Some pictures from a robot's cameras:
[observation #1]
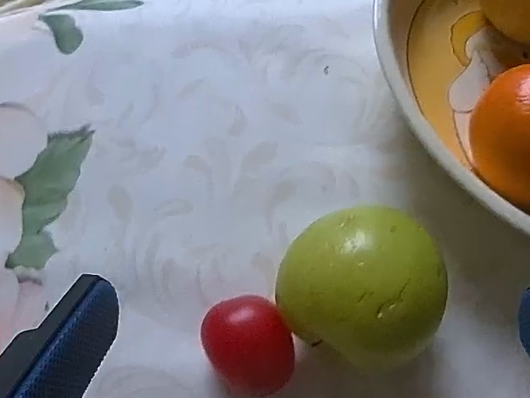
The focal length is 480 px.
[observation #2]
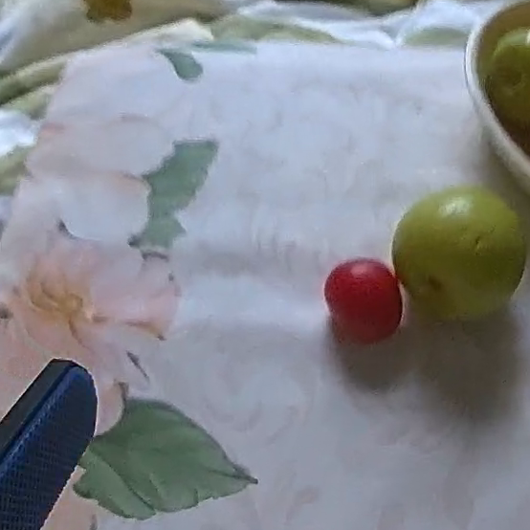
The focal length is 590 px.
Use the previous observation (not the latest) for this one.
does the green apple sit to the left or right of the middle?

right

